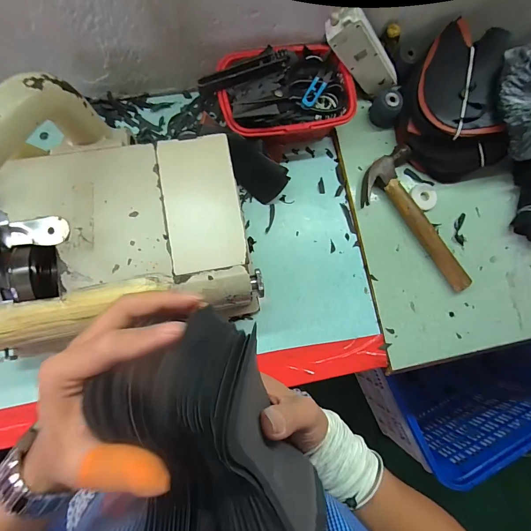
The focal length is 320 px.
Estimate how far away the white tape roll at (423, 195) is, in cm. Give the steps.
Opposite edges: (416, 184), (432, 208)
True size ≈ 5.3 cm
Size in pixels = √((432 - 416)² + (208 - 184)²) = 29 px
Distance = focal length × true size / size in pixels = 320 × 5.3 / 29 = 58.5 cm
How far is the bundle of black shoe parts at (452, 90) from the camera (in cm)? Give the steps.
Opposite edges: (452, 20), (452, 182)
True size ≈ 28.4 cm
Size in pixels = 182 - 20 = 162 px
Distance = focal length × true size / size in pixels = 320 × 28.4 / 162 = 56.1 cm
